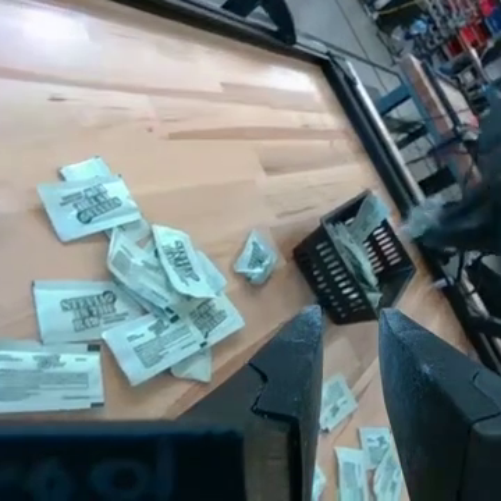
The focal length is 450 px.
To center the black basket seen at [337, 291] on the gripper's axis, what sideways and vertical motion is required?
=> right by 10 millimetres, down by 126 millimetres
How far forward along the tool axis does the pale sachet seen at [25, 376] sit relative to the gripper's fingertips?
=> around 84 millimetres
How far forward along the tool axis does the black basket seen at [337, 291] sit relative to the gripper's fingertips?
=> around 297 millimetres
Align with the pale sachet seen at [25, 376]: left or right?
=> left
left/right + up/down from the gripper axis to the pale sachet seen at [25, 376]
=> left by 149 millimetres, down by 73 millimetres
